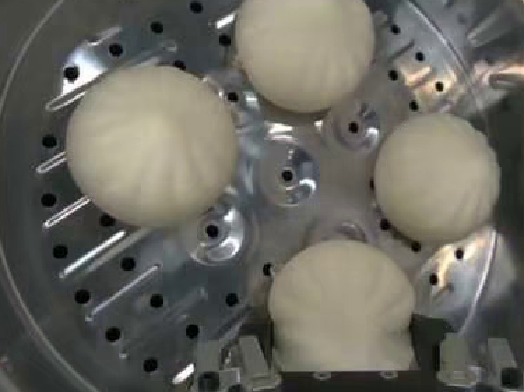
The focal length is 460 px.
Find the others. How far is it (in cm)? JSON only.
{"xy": [151, 144], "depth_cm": 18.7}
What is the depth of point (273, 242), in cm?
24.8
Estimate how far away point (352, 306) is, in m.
0.214
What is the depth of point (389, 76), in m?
0.283
